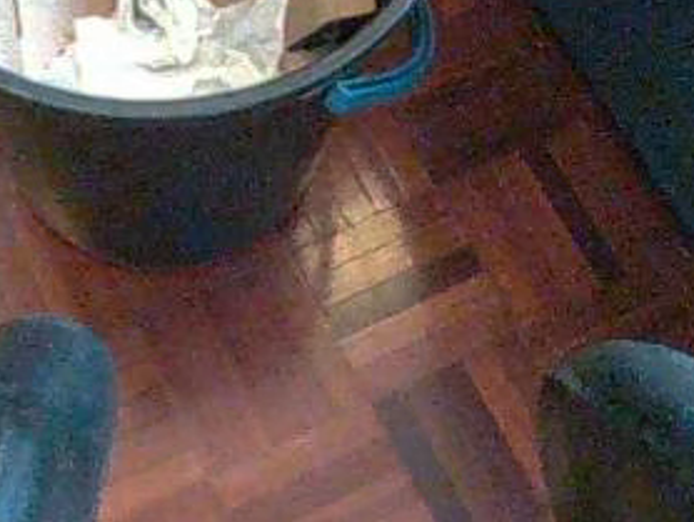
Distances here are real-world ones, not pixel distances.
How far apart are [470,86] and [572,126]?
8.9 cm

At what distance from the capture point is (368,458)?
710mm

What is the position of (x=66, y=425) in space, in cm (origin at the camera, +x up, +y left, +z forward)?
(-1.3, 2.3, 7.9)

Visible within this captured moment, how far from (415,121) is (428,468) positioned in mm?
279

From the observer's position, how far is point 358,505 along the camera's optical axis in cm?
69.5

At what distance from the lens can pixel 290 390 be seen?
28.28 inches

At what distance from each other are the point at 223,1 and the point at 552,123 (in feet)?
1.00

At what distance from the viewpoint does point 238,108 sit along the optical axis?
49.7cm

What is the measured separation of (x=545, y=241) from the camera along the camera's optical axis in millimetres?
799

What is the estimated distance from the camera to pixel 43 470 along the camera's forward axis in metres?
0.07

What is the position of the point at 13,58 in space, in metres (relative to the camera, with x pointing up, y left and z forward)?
(0.125, 0.207, 0.618)

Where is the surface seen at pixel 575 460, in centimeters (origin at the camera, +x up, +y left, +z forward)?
(-1.9, -2.2, 9.8)

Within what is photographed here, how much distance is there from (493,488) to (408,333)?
4.99 inches

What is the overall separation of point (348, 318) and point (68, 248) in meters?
0.21

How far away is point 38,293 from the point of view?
0.72 meters

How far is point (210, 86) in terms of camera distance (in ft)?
2.12

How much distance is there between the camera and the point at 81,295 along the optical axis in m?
0.72

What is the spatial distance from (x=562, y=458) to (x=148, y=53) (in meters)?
0.59
